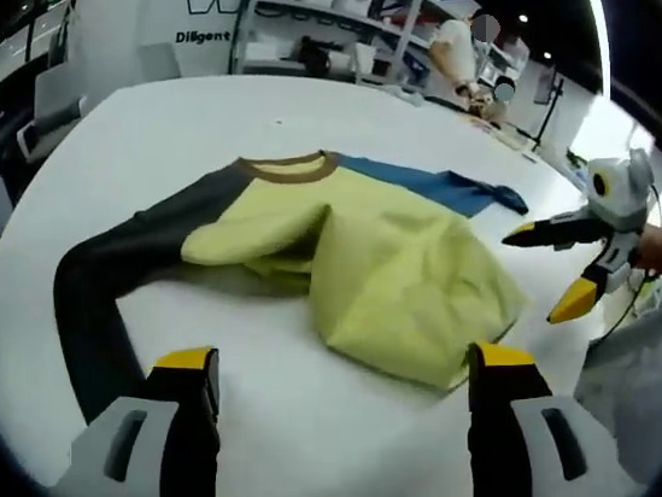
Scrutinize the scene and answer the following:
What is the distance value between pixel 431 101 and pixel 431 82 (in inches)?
5.94

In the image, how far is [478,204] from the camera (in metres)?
0.365

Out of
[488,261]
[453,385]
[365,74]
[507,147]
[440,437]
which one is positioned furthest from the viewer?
[365,74]

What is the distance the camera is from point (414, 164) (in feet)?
1.378

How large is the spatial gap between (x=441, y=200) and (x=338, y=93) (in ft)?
2.046

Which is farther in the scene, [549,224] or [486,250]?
[549,224]

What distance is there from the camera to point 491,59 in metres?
2.658

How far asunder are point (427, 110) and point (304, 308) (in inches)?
44.04

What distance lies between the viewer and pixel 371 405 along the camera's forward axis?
13.8cm

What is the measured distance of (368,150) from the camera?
0.417 meters

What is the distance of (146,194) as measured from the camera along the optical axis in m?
0.223

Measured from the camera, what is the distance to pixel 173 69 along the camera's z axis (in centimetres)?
126.1

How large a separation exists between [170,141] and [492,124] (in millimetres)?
2164

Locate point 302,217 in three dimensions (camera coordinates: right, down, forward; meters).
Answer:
(-0.018, -0.019, 0.155)

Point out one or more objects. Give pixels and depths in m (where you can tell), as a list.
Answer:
- white table [135, 127]
- long-sleeved shirt [400, 259]: 0.230 m

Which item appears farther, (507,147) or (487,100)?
(487,100)

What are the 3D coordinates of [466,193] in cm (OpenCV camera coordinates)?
(22.1, -8.9, 37.2)

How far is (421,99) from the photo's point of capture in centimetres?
95.0
